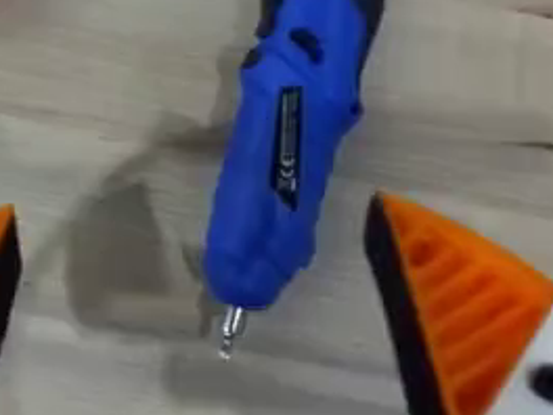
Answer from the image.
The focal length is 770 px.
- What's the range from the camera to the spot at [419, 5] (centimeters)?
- 36.8 cm
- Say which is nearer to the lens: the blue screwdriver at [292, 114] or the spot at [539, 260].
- The blue screwdriver at [292, 114]
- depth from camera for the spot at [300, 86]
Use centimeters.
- 31.9 cm
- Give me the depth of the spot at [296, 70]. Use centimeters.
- 32.0 cm
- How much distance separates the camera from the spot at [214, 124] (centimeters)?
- 35.8 cm
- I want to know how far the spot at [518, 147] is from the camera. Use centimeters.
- 37.8 cm
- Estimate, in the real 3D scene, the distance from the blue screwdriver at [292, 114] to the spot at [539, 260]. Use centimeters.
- 14.8 cm
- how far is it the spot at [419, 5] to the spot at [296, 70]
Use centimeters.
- 8.4 cm
